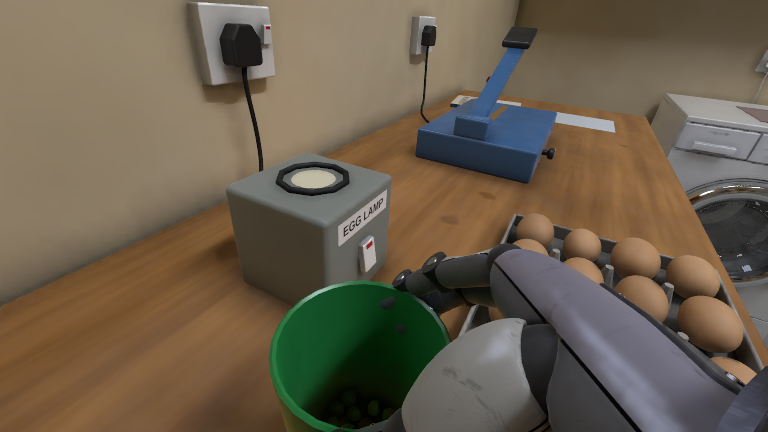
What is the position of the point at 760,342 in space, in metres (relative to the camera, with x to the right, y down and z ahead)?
(0.352, 0.118, 0.321)

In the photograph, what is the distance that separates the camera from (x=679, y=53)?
1.61 metres

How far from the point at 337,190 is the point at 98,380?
22.6 centimetres

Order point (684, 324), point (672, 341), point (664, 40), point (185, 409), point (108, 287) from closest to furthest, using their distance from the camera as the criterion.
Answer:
point (672, 341) → point (185, 409) → point (684, 324) → point (108, 287) → point (664, 40)

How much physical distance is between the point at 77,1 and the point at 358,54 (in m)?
0.47

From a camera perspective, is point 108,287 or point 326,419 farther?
point 108,287

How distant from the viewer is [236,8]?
41.1 cm

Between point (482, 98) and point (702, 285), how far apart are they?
445 millimetres

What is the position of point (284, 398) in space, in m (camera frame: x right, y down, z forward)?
(-0.033, 0.061, 0.114)

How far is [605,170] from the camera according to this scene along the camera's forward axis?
2.246 ft

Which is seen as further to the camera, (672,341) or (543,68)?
(543,68)

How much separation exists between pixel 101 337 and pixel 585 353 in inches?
14.11

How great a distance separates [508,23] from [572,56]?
0.39 m

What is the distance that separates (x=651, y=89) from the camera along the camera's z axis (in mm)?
1713

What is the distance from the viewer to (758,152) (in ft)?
3.90

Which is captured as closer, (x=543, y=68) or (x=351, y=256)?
(x=351, y=256)

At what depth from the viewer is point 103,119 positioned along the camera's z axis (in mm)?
345

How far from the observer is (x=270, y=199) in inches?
10.93

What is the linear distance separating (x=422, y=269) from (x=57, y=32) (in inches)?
14.92

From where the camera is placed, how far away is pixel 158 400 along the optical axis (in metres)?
0.24

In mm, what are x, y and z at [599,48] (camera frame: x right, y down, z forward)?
(1094, -850, 1743)

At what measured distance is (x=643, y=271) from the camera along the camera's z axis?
352mm

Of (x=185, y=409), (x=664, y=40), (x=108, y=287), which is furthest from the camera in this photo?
(x=664, y=40)
